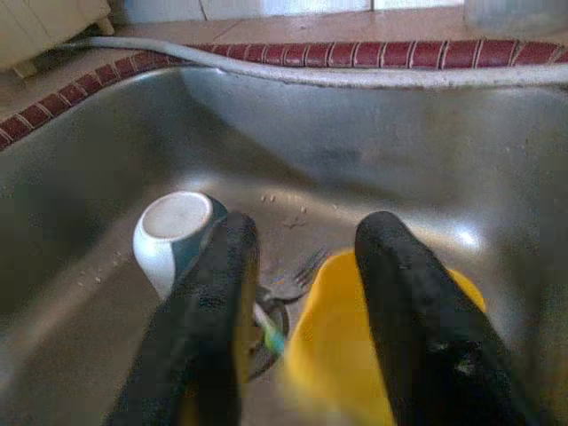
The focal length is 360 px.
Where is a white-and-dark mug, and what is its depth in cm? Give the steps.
Pixel: (172, 226)
Endpoints: (144, 272), (199, 192)
Size in the image = sqrt((199 - 144)^2 + (272 - 192)^2) = 97 px
True size: about 7.0 cm
Distance from the camera = focal length * true size / size in the image = 360 * 7.0 / 97 = 26.0 cm
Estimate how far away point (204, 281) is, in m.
0.066
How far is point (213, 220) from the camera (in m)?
0.262
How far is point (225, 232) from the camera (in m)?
0.084
